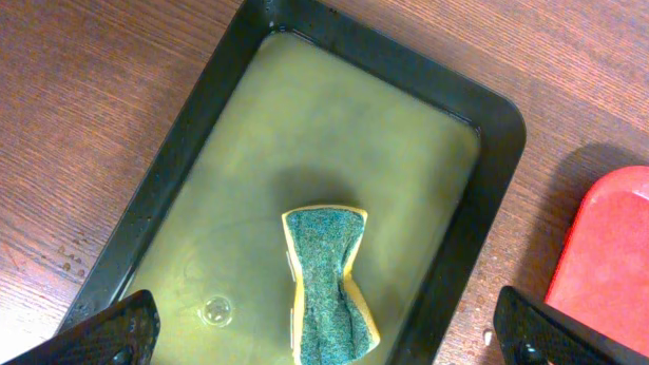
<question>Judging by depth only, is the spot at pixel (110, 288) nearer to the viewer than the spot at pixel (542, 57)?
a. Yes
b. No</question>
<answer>a</answer>
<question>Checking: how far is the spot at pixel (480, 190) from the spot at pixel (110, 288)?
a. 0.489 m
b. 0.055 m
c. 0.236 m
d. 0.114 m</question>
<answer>c</answer>
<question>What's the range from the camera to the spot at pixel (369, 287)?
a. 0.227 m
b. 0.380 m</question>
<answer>a</answer>
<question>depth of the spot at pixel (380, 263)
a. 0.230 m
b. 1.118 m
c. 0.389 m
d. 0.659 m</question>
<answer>a</answer>
